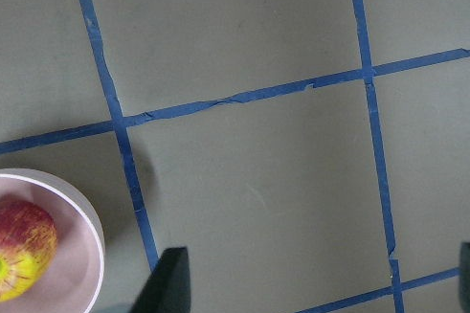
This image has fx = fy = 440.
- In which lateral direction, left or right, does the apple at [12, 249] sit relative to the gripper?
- left
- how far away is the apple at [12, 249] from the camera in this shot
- 33.3 centimetres
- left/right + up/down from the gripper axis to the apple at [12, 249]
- 22.1 centimetres to the left, 7.4 centimetres down
